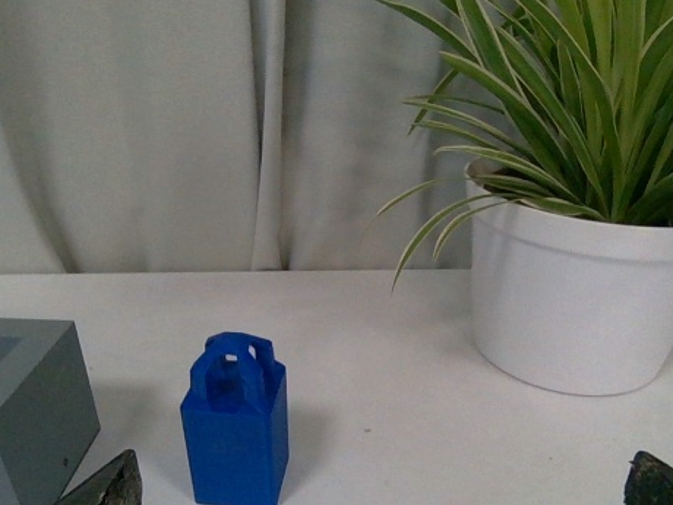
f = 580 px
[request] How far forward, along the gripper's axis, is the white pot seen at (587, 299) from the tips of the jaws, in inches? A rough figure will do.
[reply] about 10 inches
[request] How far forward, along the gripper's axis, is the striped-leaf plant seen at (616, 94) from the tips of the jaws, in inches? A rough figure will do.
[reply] about 11 inches
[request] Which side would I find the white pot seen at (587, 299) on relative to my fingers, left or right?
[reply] right
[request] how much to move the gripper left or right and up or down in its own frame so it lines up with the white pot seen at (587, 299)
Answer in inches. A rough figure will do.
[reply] right: 6 inches, down: 4 inches
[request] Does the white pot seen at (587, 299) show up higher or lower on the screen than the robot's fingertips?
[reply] higher
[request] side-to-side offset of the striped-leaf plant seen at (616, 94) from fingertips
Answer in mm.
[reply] right: 162 millimetres
